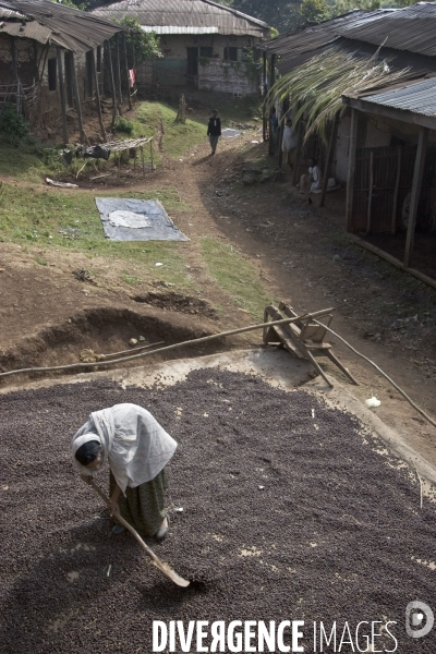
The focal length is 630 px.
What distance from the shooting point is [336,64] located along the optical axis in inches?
568

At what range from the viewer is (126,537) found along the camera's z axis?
470 cm

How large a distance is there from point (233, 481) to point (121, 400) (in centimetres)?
161

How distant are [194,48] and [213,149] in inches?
393

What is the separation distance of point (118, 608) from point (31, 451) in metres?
1.86

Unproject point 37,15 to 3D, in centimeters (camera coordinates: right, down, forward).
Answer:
(-515, -889, 1798)

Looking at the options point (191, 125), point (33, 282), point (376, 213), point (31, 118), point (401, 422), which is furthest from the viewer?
point (191, 125)

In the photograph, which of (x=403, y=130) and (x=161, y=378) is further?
(x=403, y=130)

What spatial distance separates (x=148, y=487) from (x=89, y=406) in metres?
1.85

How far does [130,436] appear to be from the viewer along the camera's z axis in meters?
4.28

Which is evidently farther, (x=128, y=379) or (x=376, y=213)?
(x=376, y=213)

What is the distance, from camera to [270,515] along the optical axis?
4.93 metres

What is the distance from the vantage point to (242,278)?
10.5 metres

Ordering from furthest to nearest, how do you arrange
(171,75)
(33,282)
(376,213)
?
(171,75)
(376,213)
(33,282)

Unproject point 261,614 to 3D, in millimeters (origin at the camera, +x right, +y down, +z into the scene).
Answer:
(282, 1882, 4125)

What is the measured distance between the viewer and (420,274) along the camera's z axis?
1005cm

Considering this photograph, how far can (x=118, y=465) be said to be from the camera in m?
4.23

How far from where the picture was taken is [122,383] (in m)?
6.68

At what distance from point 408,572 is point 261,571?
3.44 ft

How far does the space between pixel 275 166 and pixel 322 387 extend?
455 inches

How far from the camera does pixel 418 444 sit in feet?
20.2

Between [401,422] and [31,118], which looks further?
[31,118]

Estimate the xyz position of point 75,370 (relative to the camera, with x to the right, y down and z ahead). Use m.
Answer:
(-1.62, 0.49, 7.18)
